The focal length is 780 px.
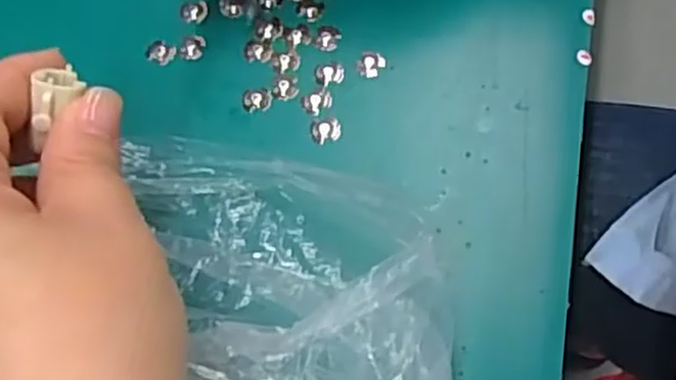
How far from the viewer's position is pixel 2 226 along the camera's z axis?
0.170 meters

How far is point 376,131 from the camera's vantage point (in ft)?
0.859

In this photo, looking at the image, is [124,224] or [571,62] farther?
[571,62]

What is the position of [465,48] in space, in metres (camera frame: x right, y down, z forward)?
(0.046, -0.051, 0.273)

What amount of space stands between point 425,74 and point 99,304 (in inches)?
5.78

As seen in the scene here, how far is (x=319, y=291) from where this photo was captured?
0.786 feet

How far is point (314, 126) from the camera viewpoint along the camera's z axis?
0.875 ft

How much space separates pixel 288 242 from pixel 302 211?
0.011 m

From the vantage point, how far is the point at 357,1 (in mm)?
287

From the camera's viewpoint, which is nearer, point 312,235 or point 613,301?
point 312,235

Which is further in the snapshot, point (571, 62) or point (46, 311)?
point (571, 62)

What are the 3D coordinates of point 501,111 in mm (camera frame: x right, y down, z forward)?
(56, -27, 260)

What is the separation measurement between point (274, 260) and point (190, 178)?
0.038 metres

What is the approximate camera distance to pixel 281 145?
265mm

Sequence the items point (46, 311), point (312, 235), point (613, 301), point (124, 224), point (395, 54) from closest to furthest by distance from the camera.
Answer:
point (46, 311), point (124, 224), point (312, 235), point (395, 54), point (613, 301)

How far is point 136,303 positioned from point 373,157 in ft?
0.354

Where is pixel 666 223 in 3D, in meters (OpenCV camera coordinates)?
(0.141, 0.014, 0.324)

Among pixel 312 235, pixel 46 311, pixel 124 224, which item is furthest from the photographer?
pixel 312 235

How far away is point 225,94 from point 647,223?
0.293 meters

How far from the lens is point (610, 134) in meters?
0.501

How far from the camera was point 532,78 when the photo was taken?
0.265 meters

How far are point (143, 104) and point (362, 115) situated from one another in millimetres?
77

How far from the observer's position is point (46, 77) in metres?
0.220
